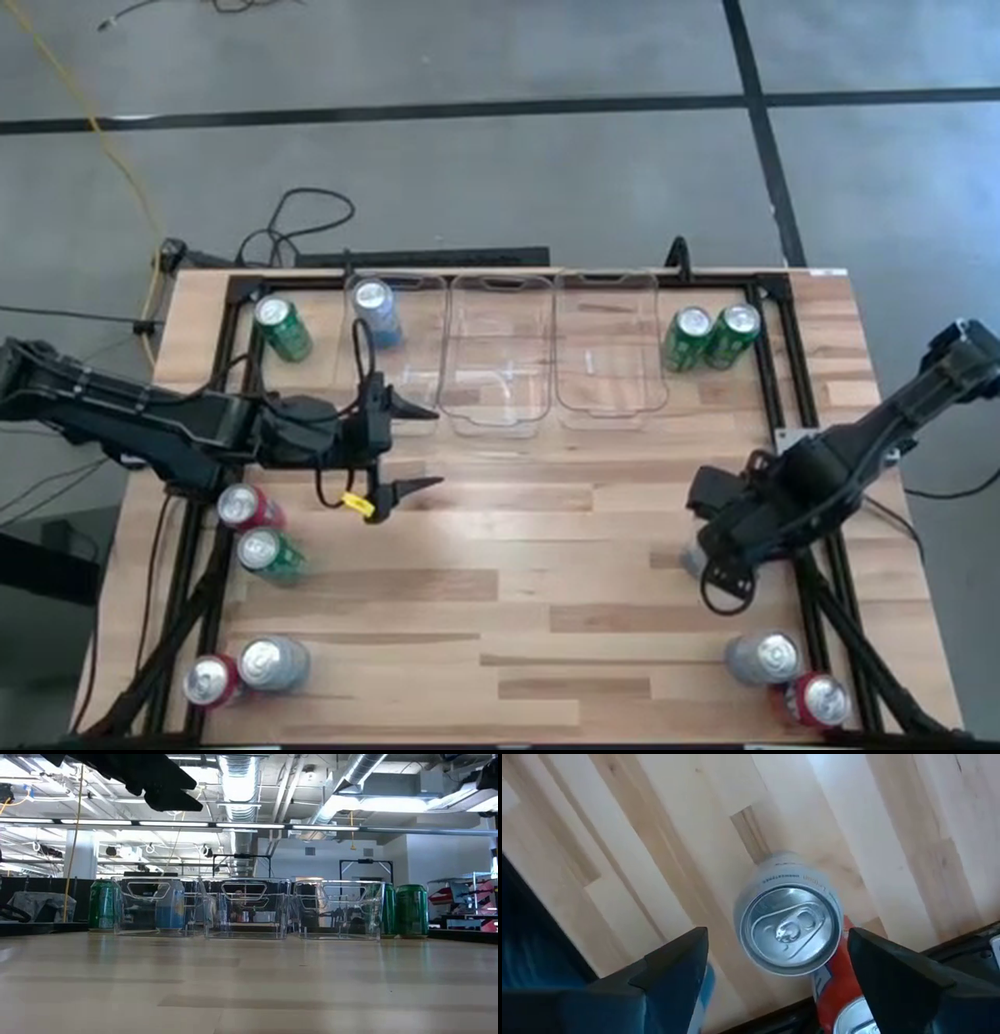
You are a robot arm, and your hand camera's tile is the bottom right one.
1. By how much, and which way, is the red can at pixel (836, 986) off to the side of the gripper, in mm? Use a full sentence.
The TCP must translate sideways to align with the red can at pixel (836, 986), by 40 mm to the right.
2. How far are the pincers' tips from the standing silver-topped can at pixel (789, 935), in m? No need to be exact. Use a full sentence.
Measured from the fingertips, the standing silver-topped can at pixel (789, 935) is 0.02 m away.
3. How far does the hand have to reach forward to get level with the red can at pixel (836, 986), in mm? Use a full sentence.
Ignoring sideways offset, the red can at pixel (836, 986) is ahead of the fingertips along the gripper's axis by 31 mm.
